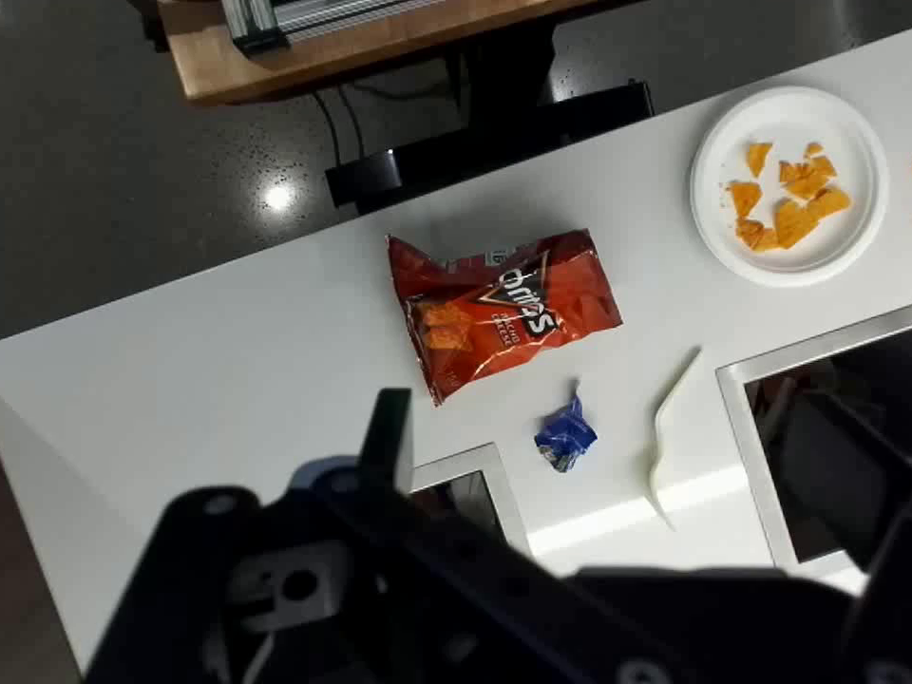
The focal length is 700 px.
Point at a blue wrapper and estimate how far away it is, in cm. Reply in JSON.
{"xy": [565, 436], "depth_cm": 54.7}
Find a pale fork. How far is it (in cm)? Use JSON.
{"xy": [663, 427], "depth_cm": 55.4}
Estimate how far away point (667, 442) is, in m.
0.56
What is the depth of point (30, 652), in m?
0.53
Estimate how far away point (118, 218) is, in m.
1.44
